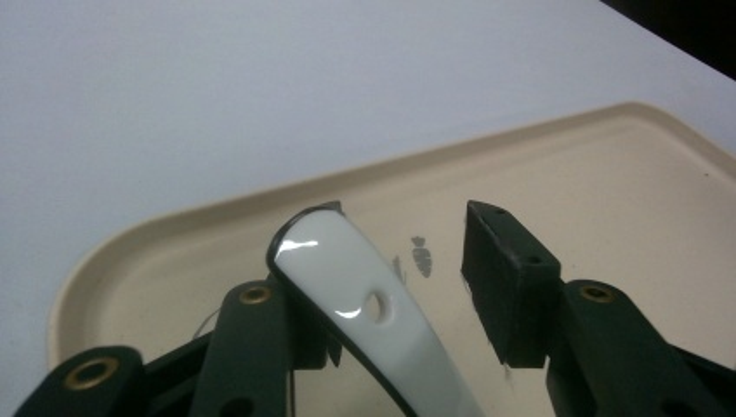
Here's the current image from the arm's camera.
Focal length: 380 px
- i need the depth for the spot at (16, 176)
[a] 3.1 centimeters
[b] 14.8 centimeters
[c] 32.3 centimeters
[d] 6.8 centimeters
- [b] 14.8 centimeters
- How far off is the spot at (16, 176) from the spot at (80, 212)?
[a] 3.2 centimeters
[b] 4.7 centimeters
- [a] 3.2 centimeters
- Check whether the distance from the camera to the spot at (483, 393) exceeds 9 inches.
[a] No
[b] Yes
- [a] No
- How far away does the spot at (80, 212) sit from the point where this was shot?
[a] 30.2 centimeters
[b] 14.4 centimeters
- [b] 14.4 centimeters
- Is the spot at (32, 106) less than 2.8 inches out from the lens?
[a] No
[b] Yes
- [a] No
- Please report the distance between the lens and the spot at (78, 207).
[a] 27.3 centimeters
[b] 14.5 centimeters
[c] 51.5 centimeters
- [b] 14.5 centimeters
